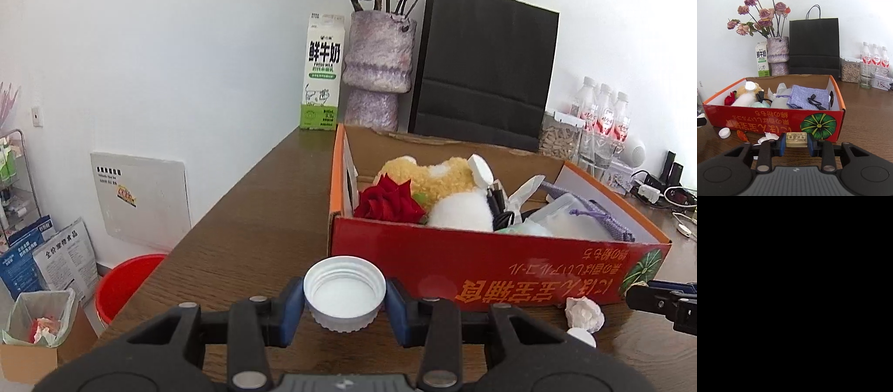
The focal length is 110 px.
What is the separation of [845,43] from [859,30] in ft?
0.421

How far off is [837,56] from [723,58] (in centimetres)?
95.6

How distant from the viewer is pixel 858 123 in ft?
0.760

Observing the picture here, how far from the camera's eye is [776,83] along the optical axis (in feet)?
1.327

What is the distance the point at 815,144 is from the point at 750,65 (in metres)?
0.835

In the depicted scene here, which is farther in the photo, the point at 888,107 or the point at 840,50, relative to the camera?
the point at 840,50

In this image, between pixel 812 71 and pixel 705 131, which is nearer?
pixel 705 131

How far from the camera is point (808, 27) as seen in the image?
0.480m

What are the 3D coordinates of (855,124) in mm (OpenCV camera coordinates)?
(140, 59, 230)

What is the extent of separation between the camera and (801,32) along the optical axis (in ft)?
1.636

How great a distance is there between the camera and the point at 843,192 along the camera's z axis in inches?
1.27

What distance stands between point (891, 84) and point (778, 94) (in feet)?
2.089

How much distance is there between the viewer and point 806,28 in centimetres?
48.3

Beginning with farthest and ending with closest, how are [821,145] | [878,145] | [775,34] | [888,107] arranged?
1. [775,34]
2. [888,107]
3. [878,145]
4. [821,145]

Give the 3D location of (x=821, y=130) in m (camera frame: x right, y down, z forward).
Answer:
(0.045, 0.053, 0.176)

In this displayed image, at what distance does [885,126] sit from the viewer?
203 millimetres

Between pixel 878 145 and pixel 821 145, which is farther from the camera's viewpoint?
pixel 878 145

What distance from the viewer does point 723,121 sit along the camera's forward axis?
0.221 metres

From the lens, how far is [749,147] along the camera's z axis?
0.251ft

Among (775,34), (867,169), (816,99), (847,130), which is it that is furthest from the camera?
(775,34)

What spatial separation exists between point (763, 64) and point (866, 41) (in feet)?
2.051

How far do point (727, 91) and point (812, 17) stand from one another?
564mm

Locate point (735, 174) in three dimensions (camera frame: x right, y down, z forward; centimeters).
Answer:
(-3.2, 3.9, 4.2)
